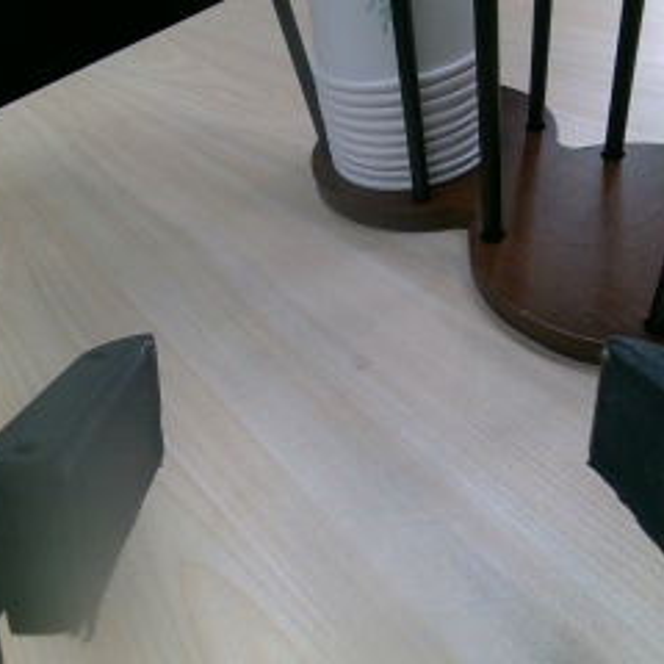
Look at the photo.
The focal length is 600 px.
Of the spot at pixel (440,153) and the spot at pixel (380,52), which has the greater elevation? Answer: spot at pixel (380,52)
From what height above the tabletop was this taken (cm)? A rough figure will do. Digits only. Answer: 15
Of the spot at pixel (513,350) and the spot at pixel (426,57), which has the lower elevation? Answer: spot at pixel (513,350)
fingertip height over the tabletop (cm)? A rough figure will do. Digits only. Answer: 6
